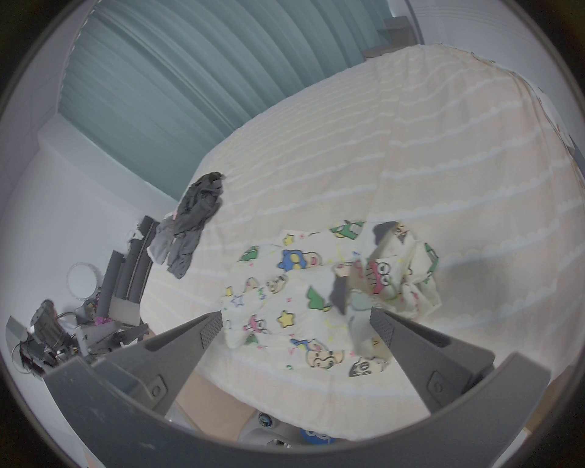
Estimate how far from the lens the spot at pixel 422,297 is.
13.5 cm

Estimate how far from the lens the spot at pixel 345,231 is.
19.2 cm

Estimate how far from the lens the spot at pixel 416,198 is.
20.0 cm

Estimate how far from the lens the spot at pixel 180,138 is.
134.1 cm

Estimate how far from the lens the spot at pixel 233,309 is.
24.0 cm

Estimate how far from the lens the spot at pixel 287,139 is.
51.5 cm

